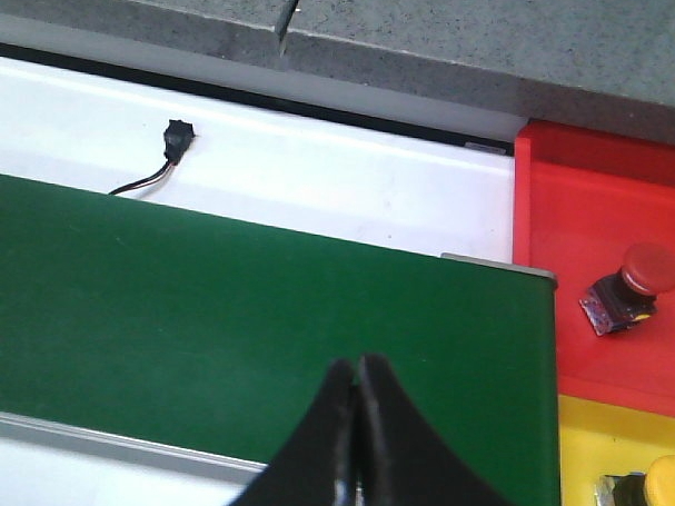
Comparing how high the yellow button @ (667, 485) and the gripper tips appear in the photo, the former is lower.
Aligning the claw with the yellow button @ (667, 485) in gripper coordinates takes 6.4 inches to the right and 5.8 inches down.
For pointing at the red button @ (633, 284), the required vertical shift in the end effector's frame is down.
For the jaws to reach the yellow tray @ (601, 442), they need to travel 6.5 inches to the right, 7.2 inches down and 8.3 inches forward.
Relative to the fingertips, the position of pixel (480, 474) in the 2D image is lower.
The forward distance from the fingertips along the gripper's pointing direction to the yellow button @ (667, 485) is 5.2 inches.
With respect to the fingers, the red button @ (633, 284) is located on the right.
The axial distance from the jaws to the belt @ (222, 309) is 7.8 inches.
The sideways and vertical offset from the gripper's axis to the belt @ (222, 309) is 3.3 inches to the left and 3.1 inches down.
